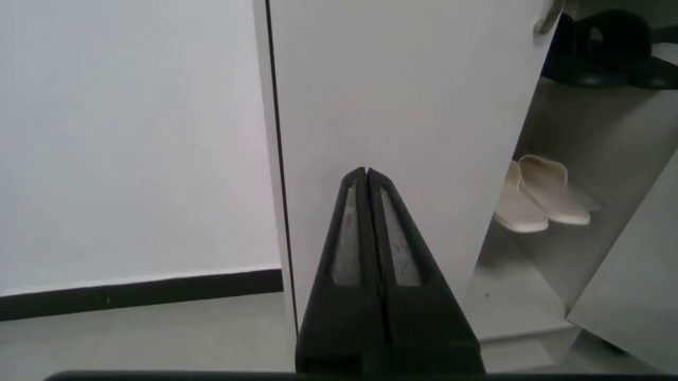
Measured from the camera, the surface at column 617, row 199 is 412 mm away.
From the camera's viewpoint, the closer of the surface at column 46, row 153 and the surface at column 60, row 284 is the surface at column 46, row 153.
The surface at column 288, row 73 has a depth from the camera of 220 mm.
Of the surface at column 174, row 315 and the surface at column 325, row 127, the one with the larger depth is the surface at column 174, row 315.
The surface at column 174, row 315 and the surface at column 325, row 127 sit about 524 mm from each other.
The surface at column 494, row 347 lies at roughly 560 mm from the camera.
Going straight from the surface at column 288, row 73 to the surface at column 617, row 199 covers 416 mm.
